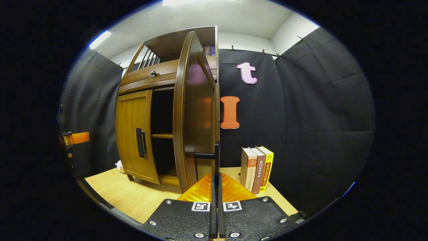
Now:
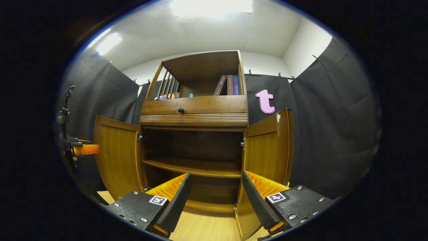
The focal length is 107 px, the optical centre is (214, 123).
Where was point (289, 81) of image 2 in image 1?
[274, 57]
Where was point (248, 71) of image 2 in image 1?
[231, 47]
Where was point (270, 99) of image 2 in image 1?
[252, 71]
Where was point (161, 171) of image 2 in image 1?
hidden
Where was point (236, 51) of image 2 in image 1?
[213, 26]
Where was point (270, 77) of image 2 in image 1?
[254, 53]
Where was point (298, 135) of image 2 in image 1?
[283, 107]
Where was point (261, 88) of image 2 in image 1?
[243, 61]
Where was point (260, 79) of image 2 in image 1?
[243, 53]
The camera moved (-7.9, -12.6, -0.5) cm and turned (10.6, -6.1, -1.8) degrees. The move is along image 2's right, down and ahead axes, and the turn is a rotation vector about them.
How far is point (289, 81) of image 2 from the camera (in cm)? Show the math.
In image 1: (274, 57)
Lens distortion: too large to triangulate
Estimated depth ≈ 105.7 cm
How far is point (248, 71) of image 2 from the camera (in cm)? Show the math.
In image 1: (231, 47)
Lens distortion: too large to triangulate
Estimated depth ≈ 116.0 cm
